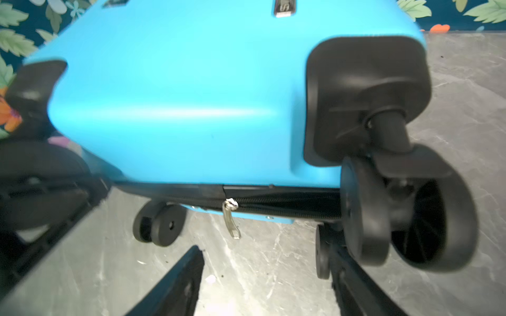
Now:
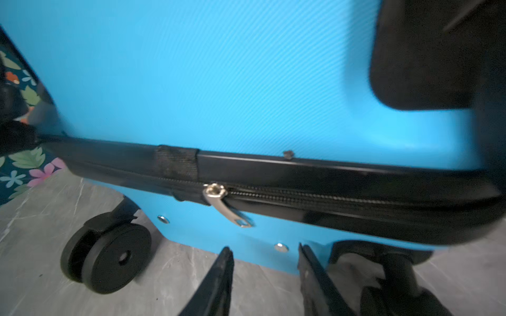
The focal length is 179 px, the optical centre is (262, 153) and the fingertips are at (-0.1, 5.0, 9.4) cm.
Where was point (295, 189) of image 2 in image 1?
[273, 198]
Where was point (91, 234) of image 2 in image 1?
[147, 218]
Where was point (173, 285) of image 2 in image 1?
[202, 228]
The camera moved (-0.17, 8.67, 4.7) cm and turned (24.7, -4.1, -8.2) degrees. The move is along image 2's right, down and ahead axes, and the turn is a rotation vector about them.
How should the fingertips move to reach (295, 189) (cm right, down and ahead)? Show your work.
In image 1: (273, 198)
Lens distortion: small
Without the rotation = (273, 198) rotated by (-24.7, 4.1, 8.2) degrees = (276, 300)
Disparity in y = 300 - 189 = 111 px
Pixels from centre = 300 - 153 = 147 px
Depth = (focal length · move down - pixels from centre · move ahead) / disparity = (179 · 8.67 - 147 · 4.7) / 111 = (1551.93 - 690.9) / 111 = 861.03 / 111 = 7.8 cm
Right of the camera = (x - centre x) · depth / focal length = (295 - 262) · 7.8 / 179 = 1.4 cm
Down from the camera = (y - centre y) · depth / focal length = (189 - 153) · 7.8 / 179 = 1.6 cm
From the fingertips = (right, down, depth) - fingertips = (1.4, 1.6, 7.8) - (-0.1, 5.0, 9.4) = (1.5, -3.4, -1.6) cm
Between the fingers? no
